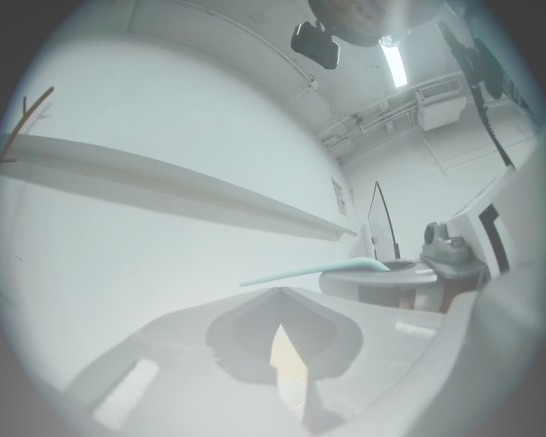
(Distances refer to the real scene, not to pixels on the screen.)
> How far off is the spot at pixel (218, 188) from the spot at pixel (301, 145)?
roughly 43.3 inches
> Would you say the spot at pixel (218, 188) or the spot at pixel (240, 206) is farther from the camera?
the spot at pixel (240, 206)
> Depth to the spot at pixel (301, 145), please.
roughly 50.0 inches
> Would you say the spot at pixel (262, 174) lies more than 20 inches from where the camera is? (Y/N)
Y
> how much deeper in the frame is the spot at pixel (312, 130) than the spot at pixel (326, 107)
roughly 15.2 inches
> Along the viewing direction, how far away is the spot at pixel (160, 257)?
roughly 16.4 inches
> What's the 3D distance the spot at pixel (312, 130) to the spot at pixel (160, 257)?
roughly 93.2 inches
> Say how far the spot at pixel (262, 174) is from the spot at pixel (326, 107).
roughly 67.0 inches
